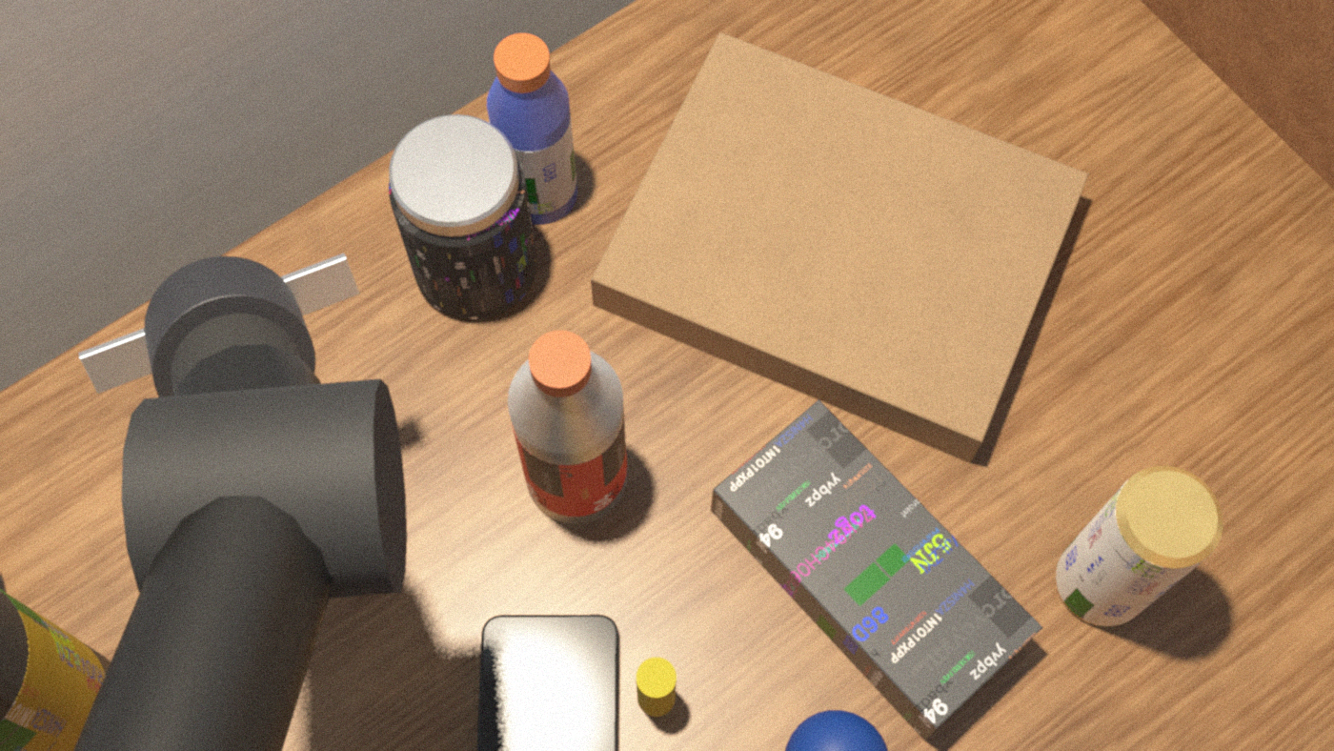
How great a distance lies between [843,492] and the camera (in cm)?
87.2

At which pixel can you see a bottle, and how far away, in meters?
[535,124], 0.876 meters

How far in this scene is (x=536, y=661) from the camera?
868 mm

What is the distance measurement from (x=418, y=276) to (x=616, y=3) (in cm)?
40.3

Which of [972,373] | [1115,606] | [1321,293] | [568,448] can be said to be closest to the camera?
[568,448]

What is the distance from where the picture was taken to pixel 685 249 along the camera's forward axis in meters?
0.932

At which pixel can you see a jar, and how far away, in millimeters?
[463,215], 844 millimeters

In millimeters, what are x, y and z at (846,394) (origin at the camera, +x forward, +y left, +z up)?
(911, -105, -11)

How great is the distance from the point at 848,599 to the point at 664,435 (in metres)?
0.154

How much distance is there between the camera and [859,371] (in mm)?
903

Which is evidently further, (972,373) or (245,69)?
(245,69)

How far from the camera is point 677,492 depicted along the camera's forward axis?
915 millimetres

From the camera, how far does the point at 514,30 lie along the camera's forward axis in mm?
1171

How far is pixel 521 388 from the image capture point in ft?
2.579

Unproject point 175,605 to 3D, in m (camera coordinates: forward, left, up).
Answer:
(0.535, 0.168, -0.079)

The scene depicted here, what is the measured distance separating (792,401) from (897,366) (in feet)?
0.229

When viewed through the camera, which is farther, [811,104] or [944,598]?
[811,104]

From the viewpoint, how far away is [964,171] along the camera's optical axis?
95.4 centimetres

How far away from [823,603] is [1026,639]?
4.35 inches
